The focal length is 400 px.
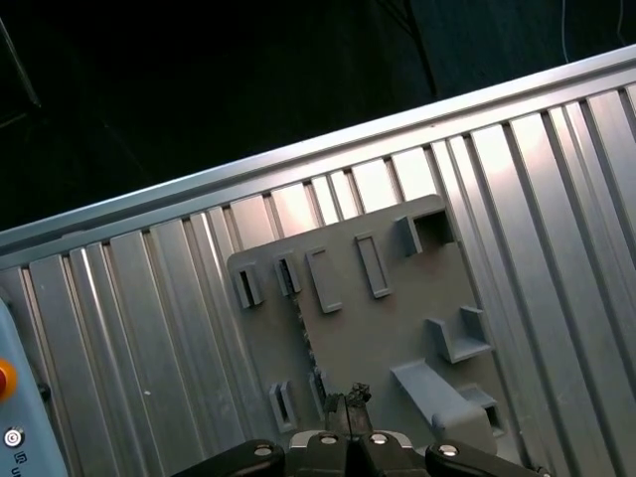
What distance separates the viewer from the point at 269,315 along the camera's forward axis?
0.359 metres

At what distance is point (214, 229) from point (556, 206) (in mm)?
323

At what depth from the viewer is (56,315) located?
364 millimetres

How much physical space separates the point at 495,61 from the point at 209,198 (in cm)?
113.4

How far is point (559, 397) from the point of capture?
0.360 metres

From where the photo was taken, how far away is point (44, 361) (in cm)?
36.1

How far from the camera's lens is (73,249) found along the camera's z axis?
368 millimetres

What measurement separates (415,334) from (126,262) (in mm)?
276

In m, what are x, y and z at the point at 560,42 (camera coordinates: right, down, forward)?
(0.736, -0.607, 1.173)

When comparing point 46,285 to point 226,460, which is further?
point 46,285

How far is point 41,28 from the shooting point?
117.6 cm

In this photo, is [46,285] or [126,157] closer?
[46,285]

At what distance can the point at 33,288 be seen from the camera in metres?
0.368

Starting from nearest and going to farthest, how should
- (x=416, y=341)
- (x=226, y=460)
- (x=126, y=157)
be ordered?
(x=226, y=460)
(x=416, y=341)
(x=126, y=157)

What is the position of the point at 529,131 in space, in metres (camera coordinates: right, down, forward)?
(0.203, -0.107, 0.373)

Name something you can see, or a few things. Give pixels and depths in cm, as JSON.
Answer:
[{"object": "grey fixture plate", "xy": [397, 307], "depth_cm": 35.8}]

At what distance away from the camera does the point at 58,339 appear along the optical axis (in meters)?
0.363

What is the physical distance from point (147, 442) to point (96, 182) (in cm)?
99.8
